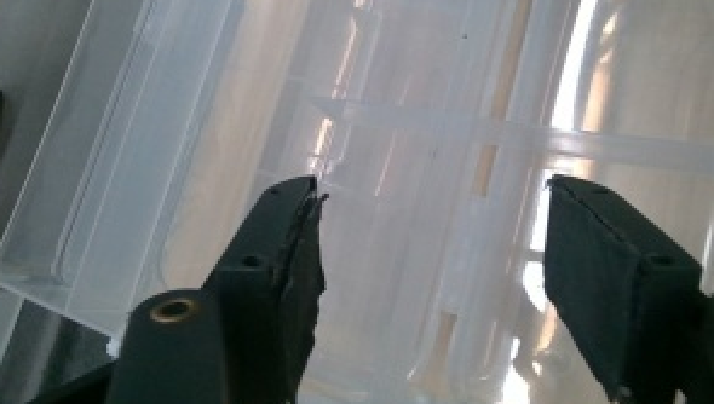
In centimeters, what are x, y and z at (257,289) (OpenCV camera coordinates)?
(-1.4, 1.2, 7.4)

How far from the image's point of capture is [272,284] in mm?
75

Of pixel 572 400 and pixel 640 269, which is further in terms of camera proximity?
pixel 572 400

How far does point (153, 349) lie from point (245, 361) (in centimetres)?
1.8

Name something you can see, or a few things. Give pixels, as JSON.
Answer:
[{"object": "lid", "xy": [448, 78]}]

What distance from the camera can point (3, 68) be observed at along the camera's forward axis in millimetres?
1641

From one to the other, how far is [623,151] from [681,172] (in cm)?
3.2

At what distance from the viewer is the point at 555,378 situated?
0.926ft

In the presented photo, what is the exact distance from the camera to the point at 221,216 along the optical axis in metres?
0.409

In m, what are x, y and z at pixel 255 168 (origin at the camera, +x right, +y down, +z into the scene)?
(-0.077, -0.026, 0.404)

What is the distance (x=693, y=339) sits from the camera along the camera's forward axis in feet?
0.227

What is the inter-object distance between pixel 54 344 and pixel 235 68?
1173mm

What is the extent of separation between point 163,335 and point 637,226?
7.0 cm

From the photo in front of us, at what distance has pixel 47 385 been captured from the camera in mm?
1292

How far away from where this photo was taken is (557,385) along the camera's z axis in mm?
281

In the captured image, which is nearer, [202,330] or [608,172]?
[202,330]

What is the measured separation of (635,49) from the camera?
0.302 metres

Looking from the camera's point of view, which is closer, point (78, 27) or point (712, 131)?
point (712, 131)
